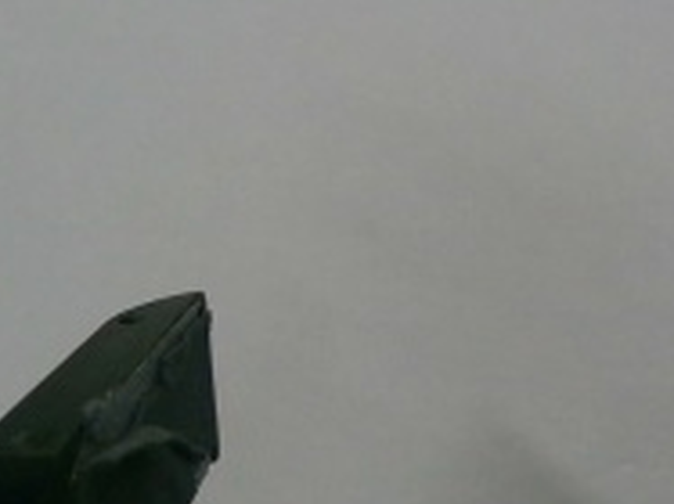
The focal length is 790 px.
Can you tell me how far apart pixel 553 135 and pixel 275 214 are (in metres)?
0.068

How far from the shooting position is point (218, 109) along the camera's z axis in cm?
20.1

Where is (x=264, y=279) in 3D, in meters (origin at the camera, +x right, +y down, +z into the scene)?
(-0.015, 0.006, 0.170)

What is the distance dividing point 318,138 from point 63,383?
122 mm

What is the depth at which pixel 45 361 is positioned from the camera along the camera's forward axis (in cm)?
16.5

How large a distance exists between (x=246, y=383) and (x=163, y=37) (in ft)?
0.353

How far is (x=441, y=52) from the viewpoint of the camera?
0.205 meters

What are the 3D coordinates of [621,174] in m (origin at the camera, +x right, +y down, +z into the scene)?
(0.065, -0.018, 0.174)

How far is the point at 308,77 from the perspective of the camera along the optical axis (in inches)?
8.05

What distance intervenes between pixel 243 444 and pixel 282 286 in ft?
0.116

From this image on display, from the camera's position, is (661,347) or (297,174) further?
(297,174)

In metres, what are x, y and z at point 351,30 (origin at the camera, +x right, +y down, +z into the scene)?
(0.005, -0.059, 0.213)

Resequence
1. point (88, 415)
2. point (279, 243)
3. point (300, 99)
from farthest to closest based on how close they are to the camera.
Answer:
point (300, 99)
point (279, 243)
point (88, 415)

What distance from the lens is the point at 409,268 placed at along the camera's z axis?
166 mm

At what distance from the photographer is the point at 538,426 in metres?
0.142

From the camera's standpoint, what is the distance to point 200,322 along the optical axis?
0.317 feet

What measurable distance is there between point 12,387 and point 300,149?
0.081 meters

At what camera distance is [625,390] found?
0.471 ft

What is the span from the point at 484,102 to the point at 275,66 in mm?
55

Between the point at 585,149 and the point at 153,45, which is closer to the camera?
the point at 585,149

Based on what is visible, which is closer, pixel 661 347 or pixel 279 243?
pixel 661 347

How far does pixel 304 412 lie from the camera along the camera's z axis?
15.0 centimetres

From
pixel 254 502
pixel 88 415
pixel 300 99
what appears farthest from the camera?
pixel 300 99
